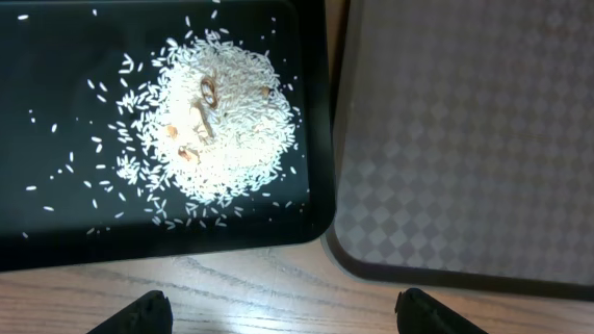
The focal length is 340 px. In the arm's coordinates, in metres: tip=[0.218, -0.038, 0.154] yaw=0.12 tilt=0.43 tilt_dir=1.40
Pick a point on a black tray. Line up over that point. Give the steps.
Black tray: pixel (21, 62)
Where the gripper would land: (250, 222)
Gap right in the picture ≈ -0.164 m
Gap up in the picture ≈ 0.113 m
Picture right, in the arm's axes = (cos(yaw), sin(yaw)) = (cos(0.12), sin(0.12)) = (0.993, 0.120)
Picture up, in the arm's axes = (-sin(yaw), cos(yaw)) = (-0.120, 0.993)
Move = gap right · picture right + gap up · picture up = -0.164 · (0.993, 0.120) + 0.113 · (-0.120, 0.993) = (-0.176, 0.093) m
Goal = tip + move = (0.218, -0.038) + (-0.176, 0.093) = (0.042, 0.055) m
Length of the move = √((-0.176)² + 0.093²) = 0.199 m
Lined up before moving (within 0.02 m)? 0.199 ≥ 0.02, so no
